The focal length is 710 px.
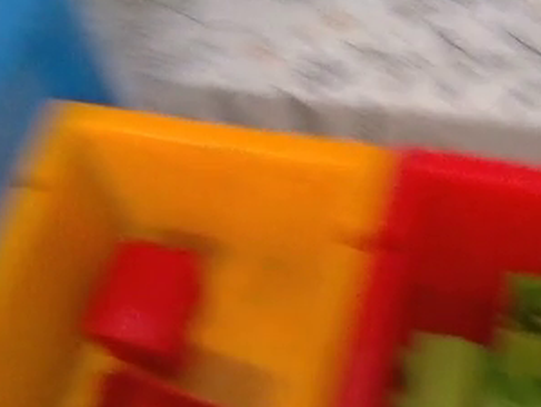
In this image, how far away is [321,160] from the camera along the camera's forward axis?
8.98 inches

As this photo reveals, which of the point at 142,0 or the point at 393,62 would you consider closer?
the point at 393,62

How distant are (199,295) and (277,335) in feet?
0.115

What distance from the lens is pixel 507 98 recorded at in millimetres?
328

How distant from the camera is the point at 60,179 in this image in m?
0.243

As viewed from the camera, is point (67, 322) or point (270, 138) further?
point (67, 322)

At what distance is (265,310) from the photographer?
0.934ft

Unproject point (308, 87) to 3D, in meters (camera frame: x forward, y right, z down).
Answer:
(0.345, 0.018, -0.054)

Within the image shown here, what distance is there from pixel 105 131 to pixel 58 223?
36mm

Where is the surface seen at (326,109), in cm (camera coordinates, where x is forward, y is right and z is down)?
(33.7, 2.6, -4.3)

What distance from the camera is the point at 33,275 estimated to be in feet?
0.769

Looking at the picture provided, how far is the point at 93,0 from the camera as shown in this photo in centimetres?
39.7

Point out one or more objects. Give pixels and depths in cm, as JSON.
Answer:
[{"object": "smaller yellow-orange plastic bin", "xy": [279, 212], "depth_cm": 26.0}]

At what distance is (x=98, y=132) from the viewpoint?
0.807 ft

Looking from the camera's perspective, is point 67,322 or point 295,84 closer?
point 67,322

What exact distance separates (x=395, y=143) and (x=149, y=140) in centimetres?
12.5

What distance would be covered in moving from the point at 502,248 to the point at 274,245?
0.087m

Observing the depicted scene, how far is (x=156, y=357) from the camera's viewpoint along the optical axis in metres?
0.255
